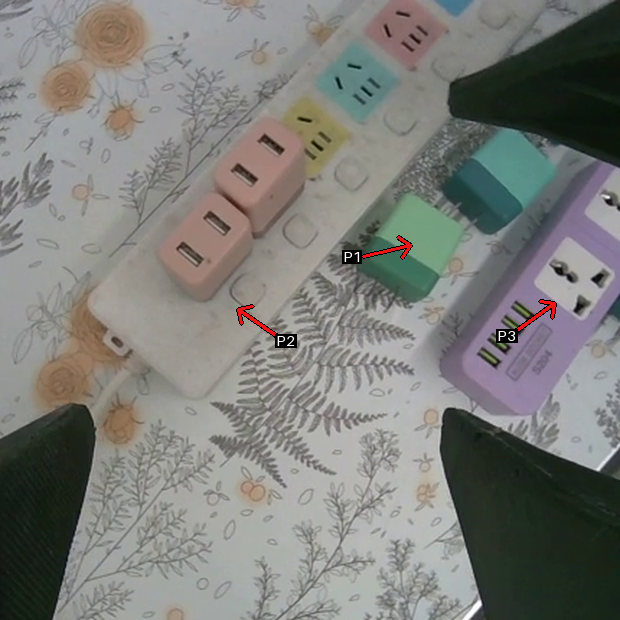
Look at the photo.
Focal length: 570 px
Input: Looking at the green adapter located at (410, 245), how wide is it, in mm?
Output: 41 millimetres
